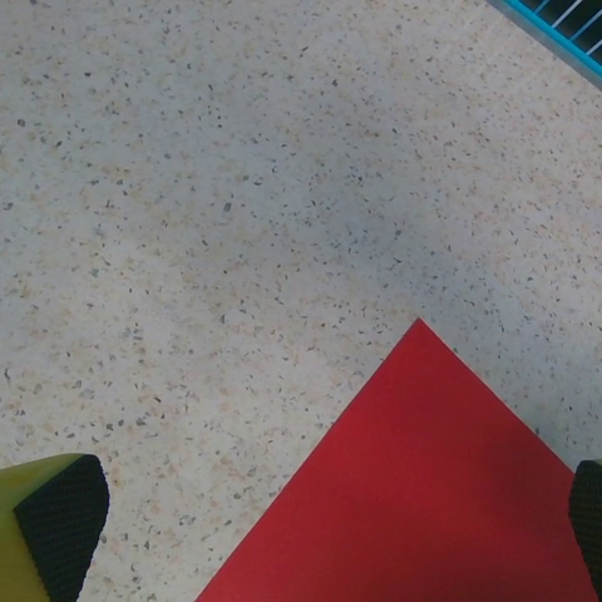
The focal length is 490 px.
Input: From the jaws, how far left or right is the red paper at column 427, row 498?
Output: Should be 1.8 in right.
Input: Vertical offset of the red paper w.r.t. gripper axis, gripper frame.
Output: Approximately 5.0 in down.
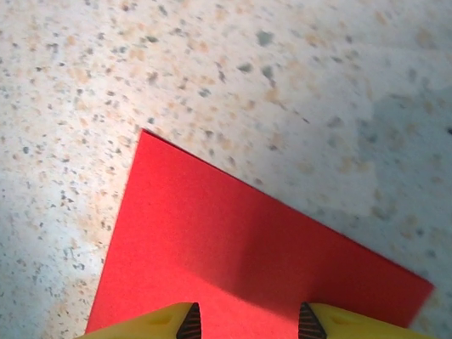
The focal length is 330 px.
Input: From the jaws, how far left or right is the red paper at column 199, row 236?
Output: Should be 0.6 in left.
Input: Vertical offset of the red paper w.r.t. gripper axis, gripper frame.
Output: Approximately 0.5 in up.
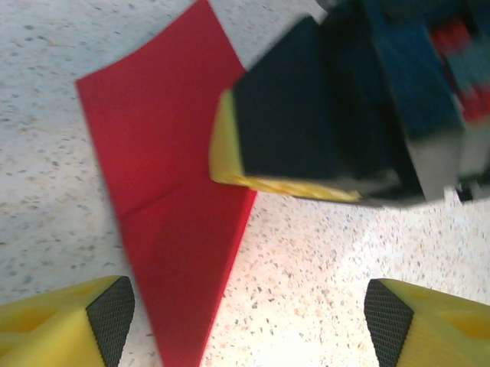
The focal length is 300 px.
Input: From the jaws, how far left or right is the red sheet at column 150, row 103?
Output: Should be 2.4 in left.
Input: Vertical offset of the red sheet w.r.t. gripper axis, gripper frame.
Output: Approximately 1.3 in up.
